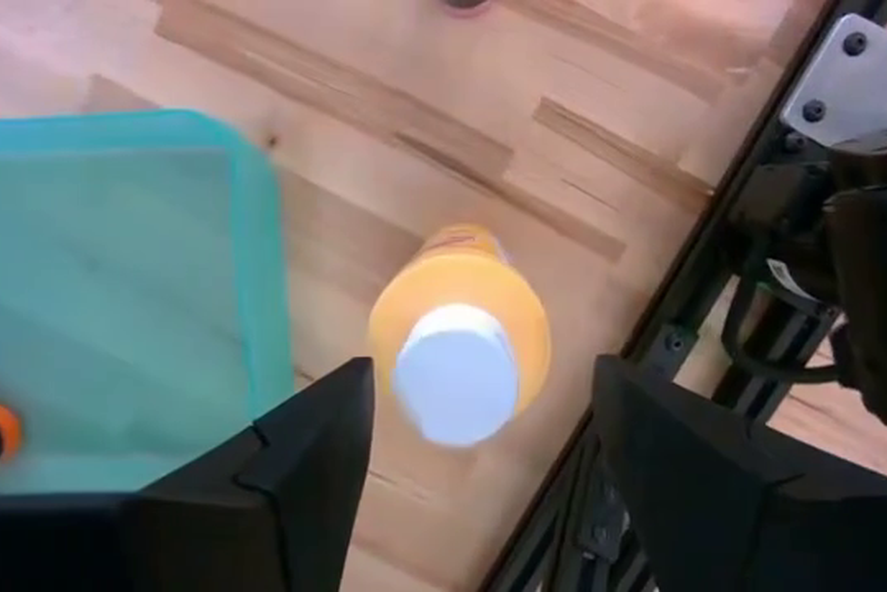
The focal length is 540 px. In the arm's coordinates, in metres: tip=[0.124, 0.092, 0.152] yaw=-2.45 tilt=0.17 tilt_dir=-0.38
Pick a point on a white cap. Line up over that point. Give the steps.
White cap: at (454, 370)
Where the gripper would land: (496, 375)
Error right in the picture ~ -0.009 m
Error up in the picture ~ 0.001 m
Picture right, in the arm's axes = (cos(yaw), sin(yaw)) = (cos(-2.45), sin(-2.45)) = (-0.770, -0.638)
Picture up, in the arm's axes = (-sin(yaw), cos(yaw)) = (0.638, -0.770)
Move = error right * picture right + error up * picture up = -0.009 * (-0.770, -0.638) + 0.001 * (0.638, -0.770) = (0.008, 0.005) m
Target = tip + move = (0.124, 0.092) + (0.008, 0.005) = (0.132, 0.097) m
Length of the move = sqrt(0.008**2 + 0.005**2) = 0.009 m
Already lined up (within 0.02 m)? 0.009 < 0.02, so yes
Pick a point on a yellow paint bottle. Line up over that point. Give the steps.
Yellow paint bottle: at (457, 321)
Where the gripper would land: (496, 375)
Error right in the picture ~ -0.008 m
Error up in the picture ~ 0.011 m
Picture right, in the arm's axes = (cos(yaw), sin(yaw)) = (cos(-2.45), sin(-2.45)) = (-0.770, -0.638)
Picture up, in the arm's axes = (-sin(yaw), cos(yaw)) = (0.638, -0.770)
Move = error right * picture right + error up * picture up = -0.008 * (-0.770, -0.638) + 0.011 * (0.638, -0.770) = (0.013, -0.003) m
Target = tip + move = (0.124, 0.092) + (0.013, -0.003) = (0.137, 0.089) m
Length of the move = sqrt(0.013**2 + (-0.003)**2) = 0.013 m
Already lined up (within 0.02 m)? 0.013 < 0.02, so yes
